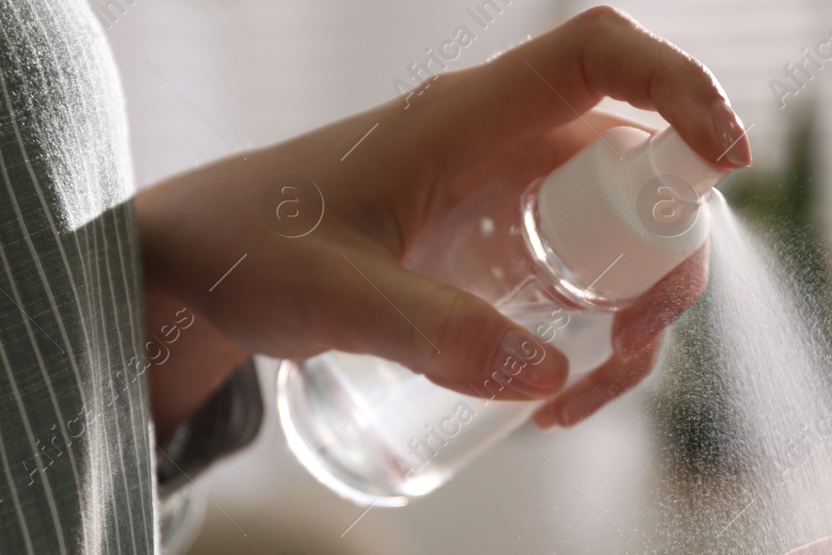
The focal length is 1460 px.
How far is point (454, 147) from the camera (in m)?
0.392
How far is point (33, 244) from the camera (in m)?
0.347
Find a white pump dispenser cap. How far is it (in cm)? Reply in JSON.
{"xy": [625, 211], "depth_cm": 34.6}
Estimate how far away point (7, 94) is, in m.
0.346
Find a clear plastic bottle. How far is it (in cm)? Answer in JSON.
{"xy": [530, 286], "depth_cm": 37.8}
